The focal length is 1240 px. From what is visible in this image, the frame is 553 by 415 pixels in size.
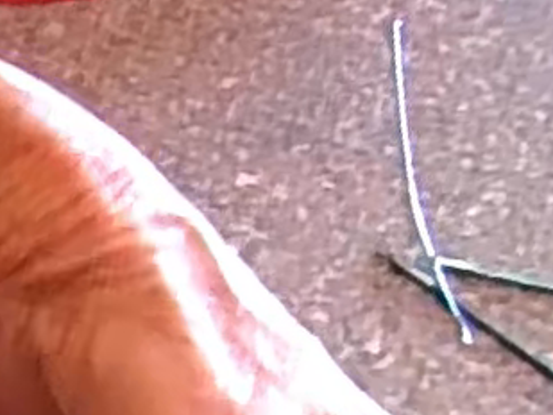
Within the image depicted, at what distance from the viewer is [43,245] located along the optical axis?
221 millimetres

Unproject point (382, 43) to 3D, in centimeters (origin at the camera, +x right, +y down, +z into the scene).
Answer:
(4.7, -7.3, 55.5)

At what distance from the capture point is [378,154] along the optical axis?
1.703 feet

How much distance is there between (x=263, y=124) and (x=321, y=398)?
30.9 cm

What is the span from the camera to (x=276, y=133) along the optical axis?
525 millimetres

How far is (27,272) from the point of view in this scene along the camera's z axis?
22.1 cm

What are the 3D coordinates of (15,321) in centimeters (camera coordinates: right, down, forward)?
(-4.7, 2.0, 22.4)

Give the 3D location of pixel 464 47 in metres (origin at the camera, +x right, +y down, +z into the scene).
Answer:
(0.084, -0.072, 0.557)

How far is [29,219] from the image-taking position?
0.727ft

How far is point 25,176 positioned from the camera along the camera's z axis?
0.221m

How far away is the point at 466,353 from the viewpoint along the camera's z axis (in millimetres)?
464

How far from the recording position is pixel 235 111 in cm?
53.3

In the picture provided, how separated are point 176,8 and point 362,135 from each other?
0.367 feet

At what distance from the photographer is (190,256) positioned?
224 mm

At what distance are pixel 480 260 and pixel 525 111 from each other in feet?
0.264

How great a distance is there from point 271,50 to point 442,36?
0.079 meters

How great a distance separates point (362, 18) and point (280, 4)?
3.9 centimetres
